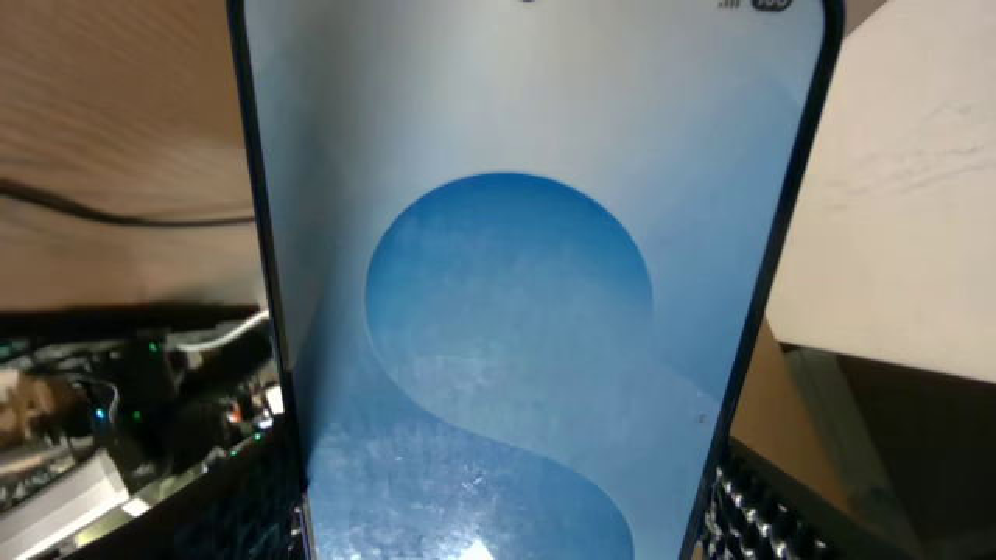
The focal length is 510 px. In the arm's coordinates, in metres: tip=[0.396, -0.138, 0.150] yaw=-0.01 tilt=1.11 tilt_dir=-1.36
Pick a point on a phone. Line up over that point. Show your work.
Phone: pixel (526, 157)
Where the gripper would land: (496, 459)
Error right in the picture ≈ 0.023 m
Error up in the picture ≈ 0.030 m
Picture right, in the arm's axes = (cos(yaw), sin(yaw)) = (cos(-0.01), sin(-0.01)) = (1.000, -0.010)
Picture up, in the arm's axes = (-sin(yaw), cos(yaw)) = (0.010, 1.000)
Move = error right · picture right + error up · picture up = 0.023 · (1.000, -0.010) + 0.030 · (0.010, 1.000) = (0.023, 0.030) m
New position = tip + move = (0.396, -0.138) + (0.023, 0.030) = (0.419, -0.108) m
Length of the move = √(0.023² + 0.030²) = 0.038 m
Lined up before moving (within 0.02 m)? 0.038 ≥ 0.02, so no
